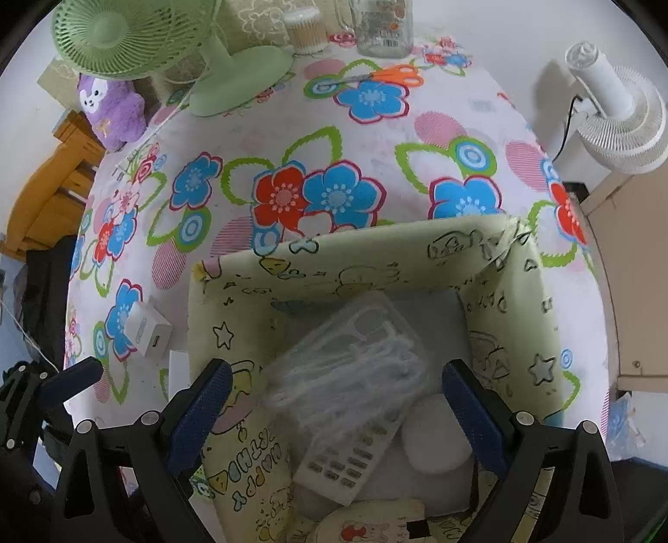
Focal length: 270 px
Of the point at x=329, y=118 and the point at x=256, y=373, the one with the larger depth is the point at x=329, y=118.
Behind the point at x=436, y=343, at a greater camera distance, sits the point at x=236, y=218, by 7.1 centimeters.
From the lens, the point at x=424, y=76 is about 25.2 centimeters away.
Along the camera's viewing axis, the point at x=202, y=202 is 25.2 centimeters out.
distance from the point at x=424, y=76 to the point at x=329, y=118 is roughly 14.2 centimeters
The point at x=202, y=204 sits 25.1 centimeters from the camera.
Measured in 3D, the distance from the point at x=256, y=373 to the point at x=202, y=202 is 19.8 centimeters.
